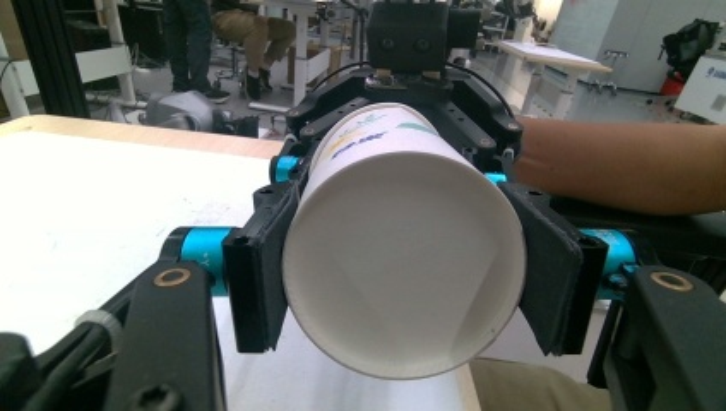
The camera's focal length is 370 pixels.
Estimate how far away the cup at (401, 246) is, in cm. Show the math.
Physical size ≈ 5.3 cm
Opposite edges: (311, 340), (475, 169)
Apparent size = sqrt((475 - 311)^2 + (340 - 169)^2) = 237 px
Depth = focal length * physical size / apparent size = 370 * 5.3 / 237 = 8.3 cm
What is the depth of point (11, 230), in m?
0.30
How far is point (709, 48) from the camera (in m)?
3.64
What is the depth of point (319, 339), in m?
0.09
